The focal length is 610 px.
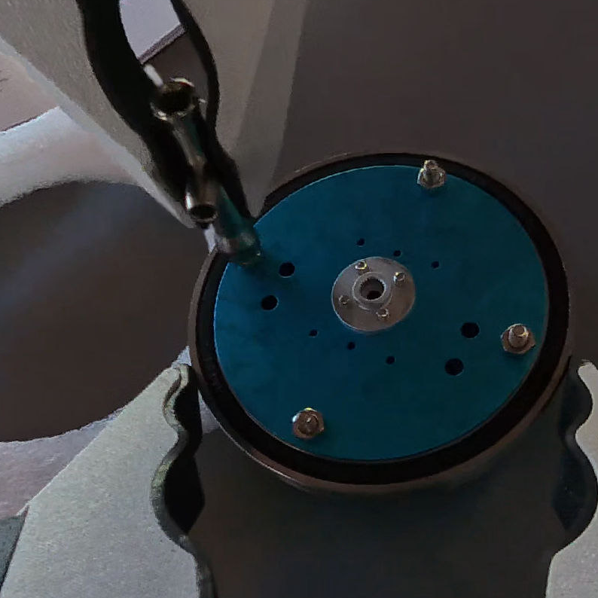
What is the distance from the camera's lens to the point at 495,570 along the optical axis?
12.9cm

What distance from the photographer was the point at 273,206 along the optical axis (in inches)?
6.44

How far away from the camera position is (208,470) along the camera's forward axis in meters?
0.162

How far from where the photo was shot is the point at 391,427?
0.125 metres

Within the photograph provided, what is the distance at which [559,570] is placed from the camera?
69 millimetres

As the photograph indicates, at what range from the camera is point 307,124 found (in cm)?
22.1

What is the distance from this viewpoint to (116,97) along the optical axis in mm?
122

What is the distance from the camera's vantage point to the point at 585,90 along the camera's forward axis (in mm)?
197
